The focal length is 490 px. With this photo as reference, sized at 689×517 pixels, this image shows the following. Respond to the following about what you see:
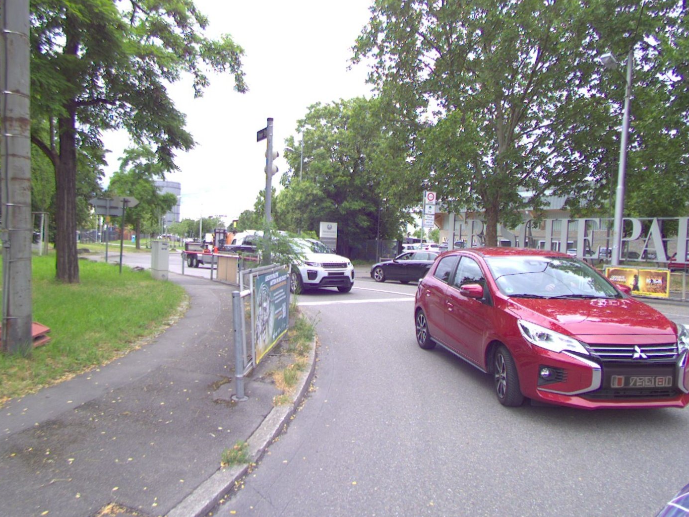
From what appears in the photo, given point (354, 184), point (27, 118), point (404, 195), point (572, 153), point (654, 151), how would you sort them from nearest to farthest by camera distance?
1. point (27, 118)
2. point (654, 151)
3. point (404, 195)
4. point (572, 153)
5. point (354, 184)

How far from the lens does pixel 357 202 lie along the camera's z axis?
37.0m

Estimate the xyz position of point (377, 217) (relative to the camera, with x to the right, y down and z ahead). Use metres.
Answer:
(3.02, -3.79, 47.89)

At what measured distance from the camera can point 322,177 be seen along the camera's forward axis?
36.5 meters

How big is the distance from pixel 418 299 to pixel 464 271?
1.26 m

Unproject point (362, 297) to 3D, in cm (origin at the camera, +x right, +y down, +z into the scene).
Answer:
(46, 98, 1312)

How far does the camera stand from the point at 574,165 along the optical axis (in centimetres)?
3301

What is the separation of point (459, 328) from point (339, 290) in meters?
8.85

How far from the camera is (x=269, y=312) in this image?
558 cm

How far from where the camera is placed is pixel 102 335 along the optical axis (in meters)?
5.91

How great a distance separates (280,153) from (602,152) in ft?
80.7

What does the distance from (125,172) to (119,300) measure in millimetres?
59273

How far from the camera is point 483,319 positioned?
5.49 metres

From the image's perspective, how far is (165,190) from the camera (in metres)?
61.4

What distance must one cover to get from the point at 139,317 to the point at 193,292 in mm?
4511

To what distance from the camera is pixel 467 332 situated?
5875 millimetres

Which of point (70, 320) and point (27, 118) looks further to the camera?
point (70, 320)

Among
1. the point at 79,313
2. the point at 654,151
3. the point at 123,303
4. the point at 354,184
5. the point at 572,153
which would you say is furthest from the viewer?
the point at 354,184

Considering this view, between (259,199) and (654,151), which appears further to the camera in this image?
(259,199)

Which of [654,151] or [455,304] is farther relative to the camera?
[654,151]

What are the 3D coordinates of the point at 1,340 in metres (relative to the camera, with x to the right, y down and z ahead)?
(-3.52, 0.81, 4.70)

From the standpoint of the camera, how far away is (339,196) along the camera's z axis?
133ft

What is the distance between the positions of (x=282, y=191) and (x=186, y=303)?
2997cm
